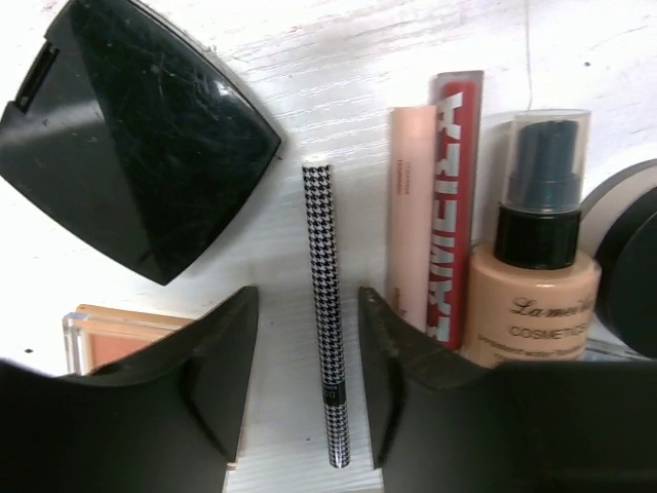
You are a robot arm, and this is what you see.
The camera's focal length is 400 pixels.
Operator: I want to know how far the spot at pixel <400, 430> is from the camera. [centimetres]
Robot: 7.0
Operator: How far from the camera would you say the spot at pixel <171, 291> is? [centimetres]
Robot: 15.0
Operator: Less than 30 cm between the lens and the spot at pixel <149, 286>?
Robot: yes
